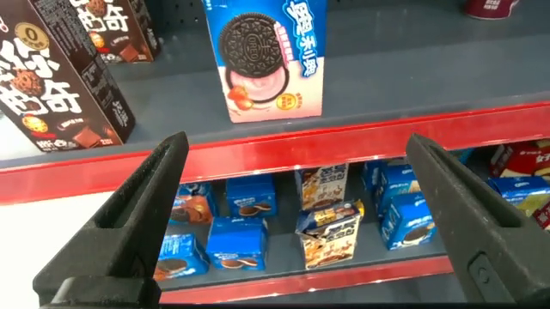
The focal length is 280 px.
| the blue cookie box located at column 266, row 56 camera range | 24.0 cm |
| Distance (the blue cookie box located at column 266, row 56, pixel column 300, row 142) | 8.6 cm |
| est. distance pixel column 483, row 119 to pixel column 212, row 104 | 27.5 cm |
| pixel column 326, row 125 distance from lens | 27.7 cm |
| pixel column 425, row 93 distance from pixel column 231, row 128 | 20.1 cm |
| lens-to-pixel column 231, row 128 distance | 28.1 cm |
